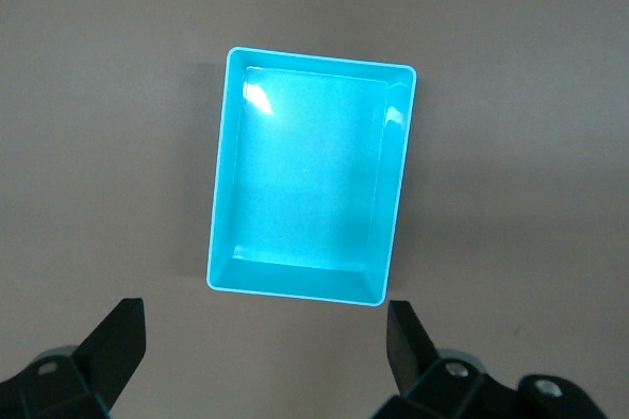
left/right shift for the container at [219, 228] - Left: 91 millimeters.
